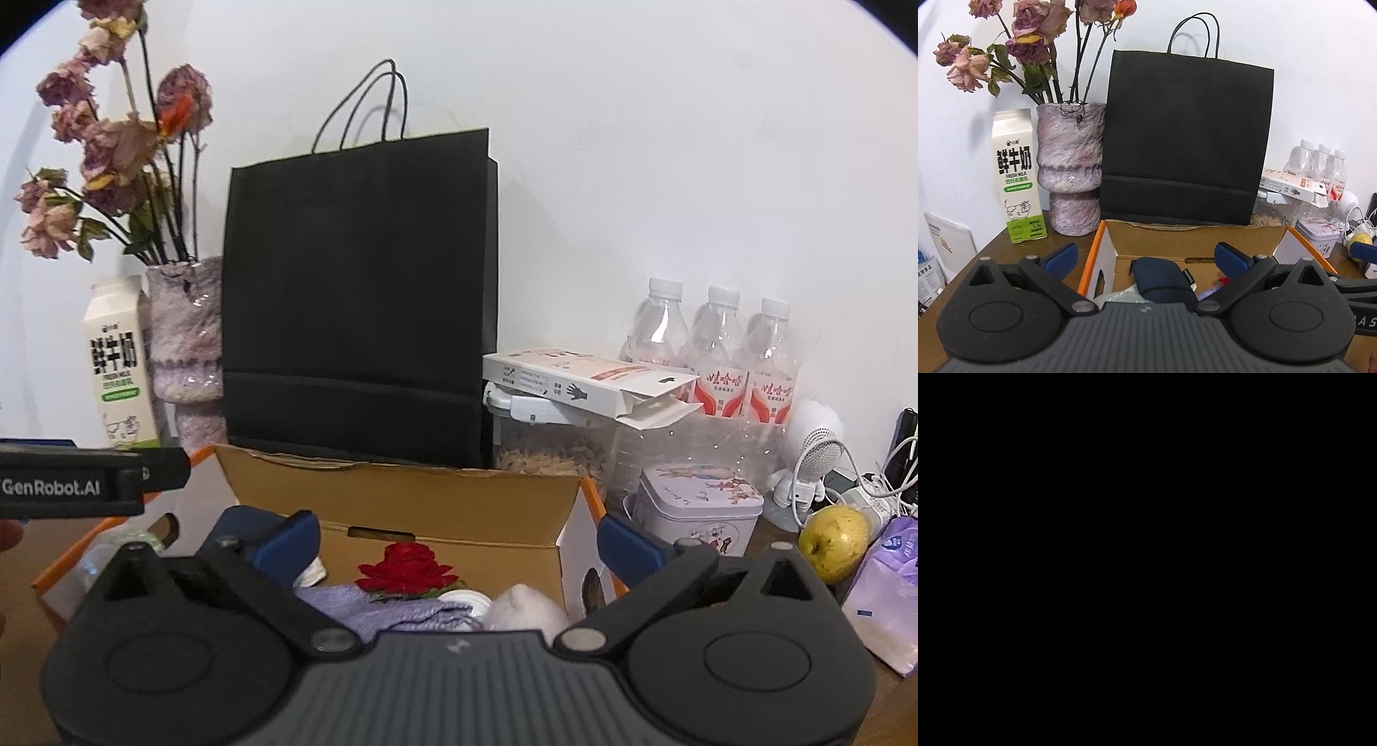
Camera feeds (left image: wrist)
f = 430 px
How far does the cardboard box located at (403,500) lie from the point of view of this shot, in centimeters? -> 33.9 cm
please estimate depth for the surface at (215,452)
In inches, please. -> 13.5 in
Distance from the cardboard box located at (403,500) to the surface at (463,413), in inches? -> 3.4 in
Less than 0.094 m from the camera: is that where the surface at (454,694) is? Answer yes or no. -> yes
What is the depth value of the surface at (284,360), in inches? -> 13.9 in
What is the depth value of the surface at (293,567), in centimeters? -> 10.5 cm
